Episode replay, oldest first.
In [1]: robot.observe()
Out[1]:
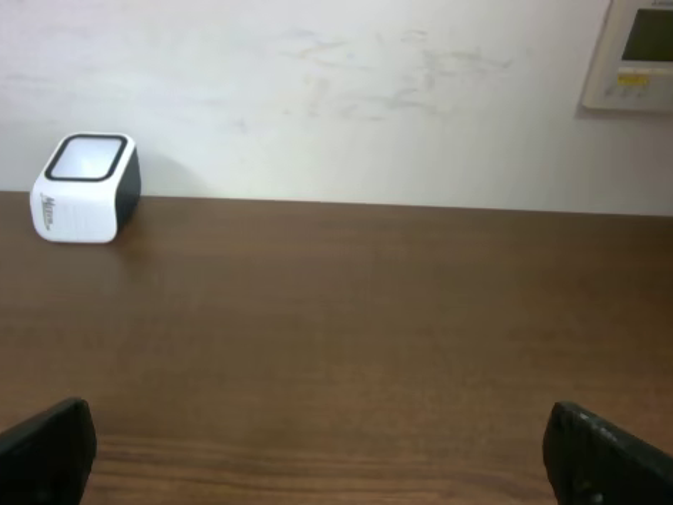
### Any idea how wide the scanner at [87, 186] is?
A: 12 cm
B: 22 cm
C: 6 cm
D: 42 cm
A

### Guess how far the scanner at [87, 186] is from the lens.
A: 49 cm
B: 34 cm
A

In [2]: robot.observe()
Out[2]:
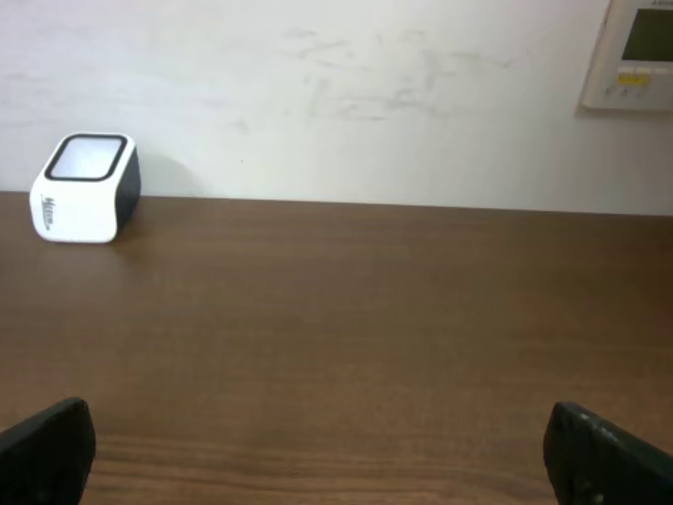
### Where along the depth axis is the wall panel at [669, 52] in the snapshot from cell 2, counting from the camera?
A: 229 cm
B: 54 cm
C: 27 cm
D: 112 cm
B

